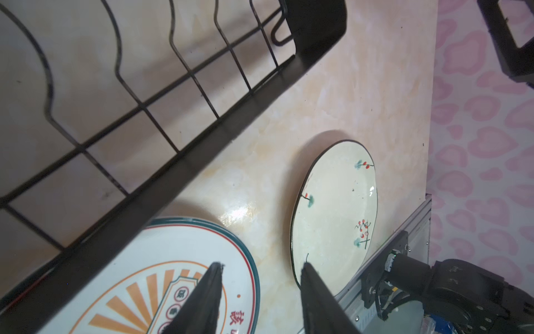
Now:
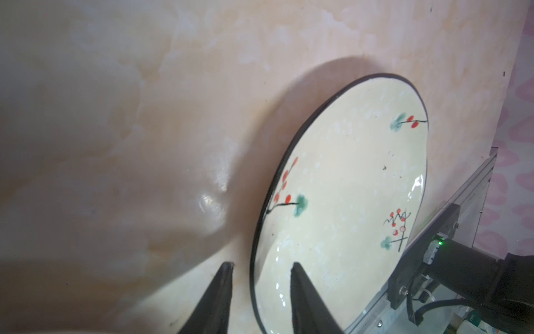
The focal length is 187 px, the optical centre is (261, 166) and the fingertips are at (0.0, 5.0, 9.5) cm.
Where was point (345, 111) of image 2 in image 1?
[332, 155]
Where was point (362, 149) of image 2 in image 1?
[340, 177]
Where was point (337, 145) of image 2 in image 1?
[329, 172]
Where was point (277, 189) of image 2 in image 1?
[303, 189]
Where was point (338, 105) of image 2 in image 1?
[329, 152]
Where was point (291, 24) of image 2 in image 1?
[310, 115]
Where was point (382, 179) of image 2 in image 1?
[352, 197]
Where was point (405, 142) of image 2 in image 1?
[363, 176]
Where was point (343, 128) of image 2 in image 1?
[331, 164]
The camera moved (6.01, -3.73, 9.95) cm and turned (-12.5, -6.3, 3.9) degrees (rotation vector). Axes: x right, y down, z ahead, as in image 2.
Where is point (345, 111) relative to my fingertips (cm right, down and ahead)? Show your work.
Same point in image 1: (332, 155)
Lens distortion: small
Without the rotation = (332, 155) rotated by (12.5, 6.3, -3.9) degrees = (358, 105)
Disparity in x = 358 - 345 = 13 px
Pixels from centre = 358 - 261 = 97 px
Depth = (focal length * move right - pixels from centre * move ahead) / disparity = (187 * 6.01 - 97 * 9.95) / 13 = (1123.87 - 965.15) / 13 = 158.72 / 13 = 12.2 cm
Right of the camera: about 5.5 cm
Down from the camera: about -3.4 cm
From the fingertips = (right, down, depth) - fingertips = (5.5, -3.4, 12.2) - (0.0, 5.0, 9.5) = (5.5, -8.4, 2.7) cm
Between the fingers? no
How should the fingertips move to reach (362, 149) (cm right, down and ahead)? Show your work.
Same point in image 1: (340, 177)
Lens distortion: small, but non-square pixels can throw off triangulation
Depth by eye: about 14.2 cm
Right of the camera = (x - centre x) * depth / focal length = (362 - 261) * 14.2 / 187 = 7.7 cm
Down from the camera = (y - centre y) * depth / focal length = (149 - 166) * 14.2 / 187 = -1.3 cm
From the fingertips = (right, down, depth) - fingertips = (7.7, -1.3, 14.2) - (0.0, 5.0, 9.5) = (7.7, -6.3, 4.7) cm
Between the fingers? no
